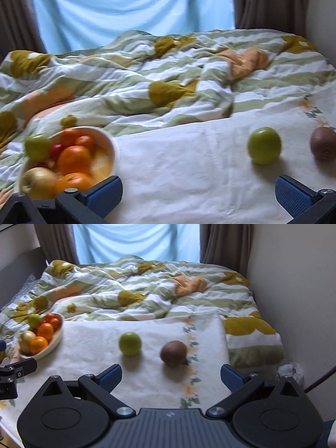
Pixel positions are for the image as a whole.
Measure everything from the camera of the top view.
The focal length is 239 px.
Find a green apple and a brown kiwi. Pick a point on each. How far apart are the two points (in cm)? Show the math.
Green apple: pixel (264, 145), depth: about 31.7 cm
Brown kiwi: pixel (325, 143), depth: about 31.0 cm
Difference in the image plane: about 9.4 cm
Depth difference = 31.7 - 31.0 = 0.7 cm
Distance = sqrt(difference in the image plane^2 + depth difference^2) = sqrt(9.4^2 + 0.7^2) = 9.4 cm
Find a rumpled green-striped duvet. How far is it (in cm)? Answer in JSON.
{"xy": [134, 79], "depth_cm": 83.4}
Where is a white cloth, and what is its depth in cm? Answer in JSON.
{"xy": [198, 175], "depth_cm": 33.3}
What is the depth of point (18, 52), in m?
0.878
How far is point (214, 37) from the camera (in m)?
1.167
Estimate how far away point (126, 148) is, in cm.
38.6
